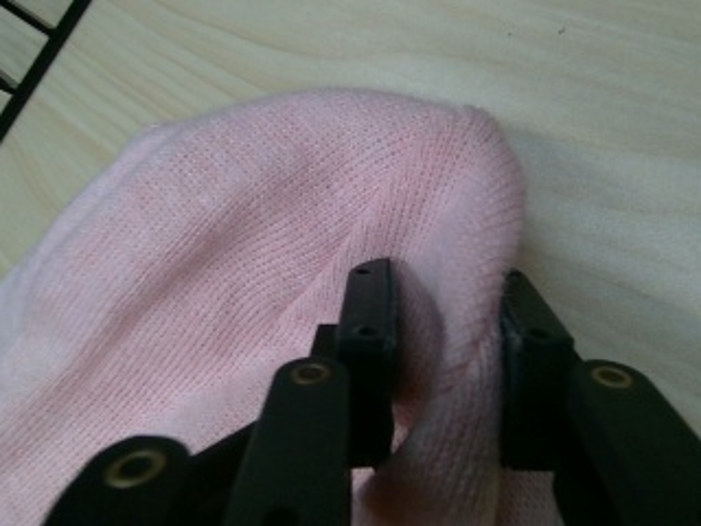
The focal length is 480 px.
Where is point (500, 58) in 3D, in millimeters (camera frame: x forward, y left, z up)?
(128, -41, 56)

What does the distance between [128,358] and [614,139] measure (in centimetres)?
12.7

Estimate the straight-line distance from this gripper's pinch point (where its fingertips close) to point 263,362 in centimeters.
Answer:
4.0

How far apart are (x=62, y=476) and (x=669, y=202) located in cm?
16.2

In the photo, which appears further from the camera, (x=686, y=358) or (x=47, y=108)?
(x=47, y=108)

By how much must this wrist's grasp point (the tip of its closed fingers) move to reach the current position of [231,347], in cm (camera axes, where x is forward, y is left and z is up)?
(0.2, 4.5, -1.3)

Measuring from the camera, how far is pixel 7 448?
12.7 centimetres

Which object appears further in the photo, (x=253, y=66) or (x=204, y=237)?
(x=253, y=66)

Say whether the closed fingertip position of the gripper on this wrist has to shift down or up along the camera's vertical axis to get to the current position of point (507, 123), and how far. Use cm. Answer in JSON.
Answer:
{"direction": "up", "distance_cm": 4.3}

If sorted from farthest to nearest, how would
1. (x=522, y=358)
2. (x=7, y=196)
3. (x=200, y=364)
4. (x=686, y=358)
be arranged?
1. (x=7, y=196)
2. (x=200, y=364)
3. (x=686, y=358)
4. (x=522, y=358)

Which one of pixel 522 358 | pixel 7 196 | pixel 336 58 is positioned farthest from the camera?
pixel 7 196

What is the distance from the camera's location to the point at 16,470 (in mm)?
129

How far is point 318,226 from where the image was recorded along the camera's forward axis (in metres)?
0.103

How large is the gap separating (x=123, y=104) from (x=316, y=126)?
0.426 ft

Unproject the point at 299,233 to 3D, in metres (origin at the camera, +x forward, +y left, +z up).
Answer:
(0.104, 0.011, 0.006)

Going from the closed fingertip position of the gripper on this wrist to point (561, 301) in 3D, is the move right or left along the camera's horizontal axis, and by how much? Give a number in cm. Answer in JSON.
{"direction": "right", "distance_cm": 3.2}

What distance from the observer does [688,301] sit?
0.313 ft

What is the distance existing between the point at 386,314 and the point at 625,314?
0.193ft

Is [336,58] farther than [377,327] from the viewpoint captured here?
Yes

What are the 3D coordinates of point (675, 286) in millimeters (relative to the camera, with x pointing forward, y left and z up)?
(97, -70, -5)

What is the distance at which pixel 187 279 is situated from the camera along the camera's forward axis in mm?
108

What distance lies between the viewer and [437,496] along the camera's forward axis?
0.072 metres

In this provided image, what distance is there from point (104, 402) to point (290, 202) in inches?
2.71

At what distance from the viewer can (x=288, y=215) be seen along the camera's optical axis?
0.103 m

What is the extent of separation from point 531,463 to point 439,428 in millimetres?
16

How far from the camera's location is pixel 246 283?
109 millimetres

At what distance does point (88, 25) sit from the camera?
21.7 cm
